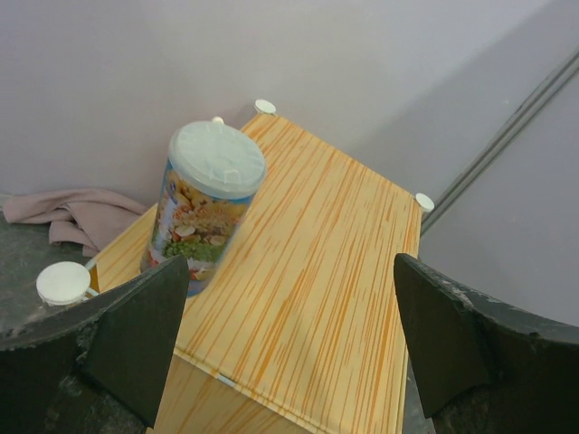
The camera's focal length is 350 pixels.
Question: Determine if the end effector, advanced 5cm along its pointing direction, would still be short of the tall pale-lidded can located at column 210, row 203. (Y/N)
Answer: Y

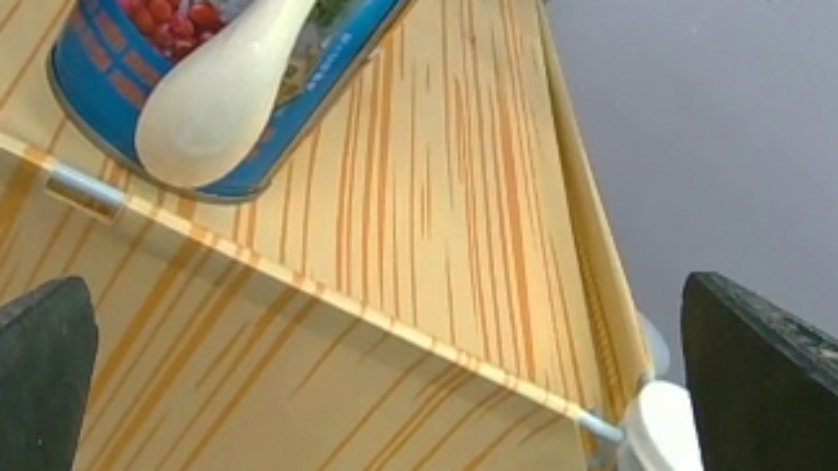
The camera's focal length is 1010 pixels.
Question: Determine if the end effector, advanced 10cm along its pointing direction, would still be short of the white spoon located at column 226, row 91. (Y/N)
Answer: N

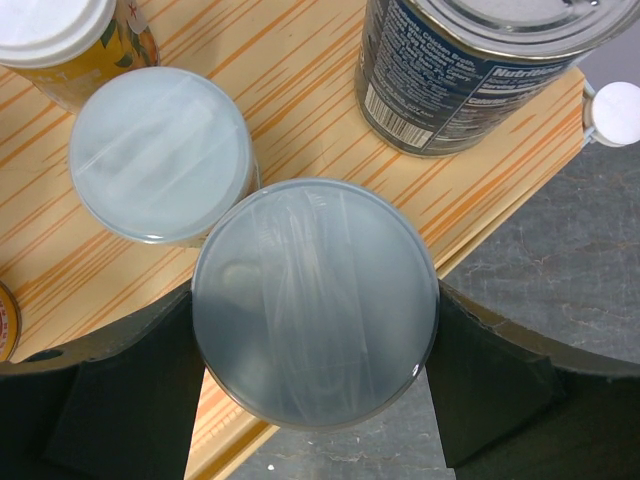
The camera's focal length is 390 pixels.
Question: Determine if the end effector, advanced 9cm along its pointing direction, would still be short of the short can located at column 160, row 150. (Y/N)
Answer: N

